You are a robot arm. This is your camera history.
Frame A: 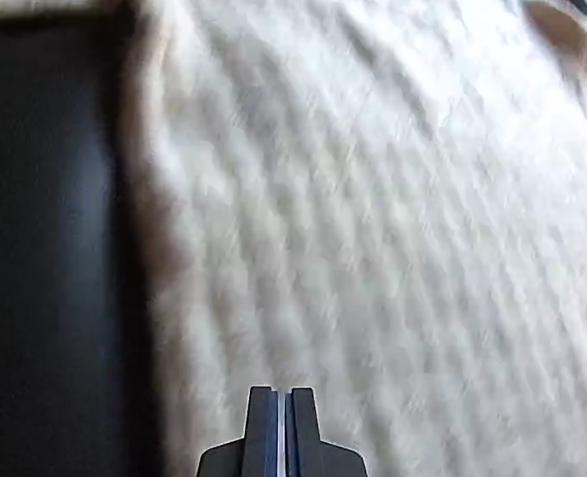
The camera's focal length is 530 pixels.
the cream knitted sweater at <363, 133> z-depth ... 0.261 meters
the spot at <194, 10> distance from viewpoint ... 0.260 meters
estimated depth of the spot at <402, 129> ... 0.276 meters
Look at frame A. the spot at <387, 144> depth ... 0.265 meters
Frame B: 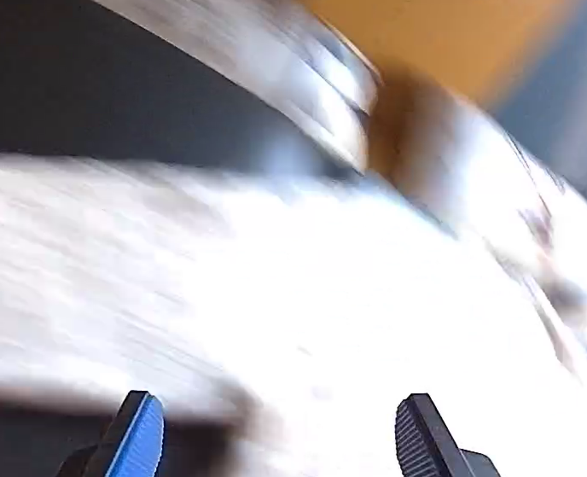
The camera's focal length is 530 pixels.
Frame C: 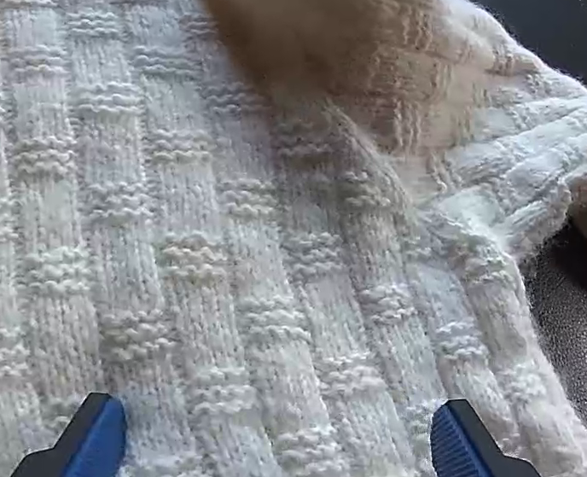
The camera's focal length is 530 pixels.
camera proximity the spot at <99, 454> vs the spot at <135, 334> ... the spot at <99, 454>
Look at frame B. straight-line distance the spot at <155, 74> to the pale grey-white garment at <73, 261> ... 0.204 meters
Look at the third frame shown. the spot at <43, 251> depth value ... 0.125 meters
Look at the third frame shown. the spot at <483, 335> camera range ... 0.152 meters
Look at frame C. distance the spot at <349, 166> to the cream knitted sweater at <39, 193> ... 0.094 meters
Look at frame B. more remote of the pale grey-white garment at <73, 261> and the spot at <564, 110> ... the spot at <564, 110>
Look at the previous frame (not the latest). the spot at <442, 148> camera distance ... 0.865 meters
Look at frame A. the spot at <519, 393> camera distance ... 0.226 meters
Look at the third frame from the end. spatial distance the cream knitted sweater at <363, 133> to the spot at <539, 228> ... 0.125 meters
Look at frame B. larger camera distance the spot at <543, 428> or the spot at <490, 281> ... the spot at <490, 281>
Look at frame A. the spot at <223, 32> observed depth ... 0.258 meters
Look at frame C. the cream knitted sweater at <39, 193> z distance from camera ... 0.132 meters
